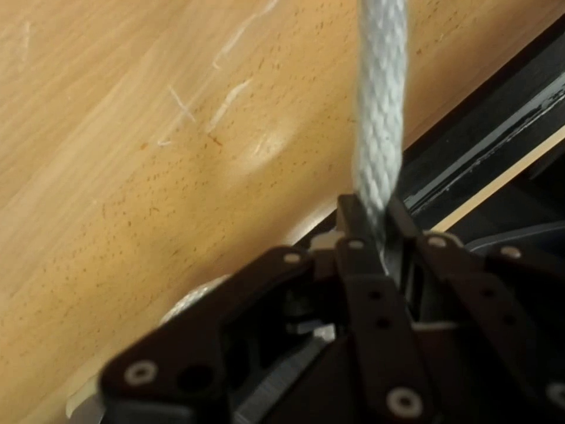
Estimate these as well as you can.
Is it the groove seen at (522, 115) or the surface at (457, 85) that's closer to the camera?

I'd say the groove seen at (522, 115).

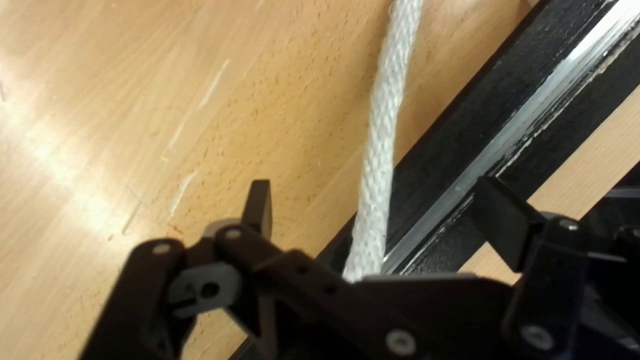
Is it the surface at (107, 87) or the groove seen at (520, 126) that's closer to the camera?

I'd say the groove seen at (520, 126).

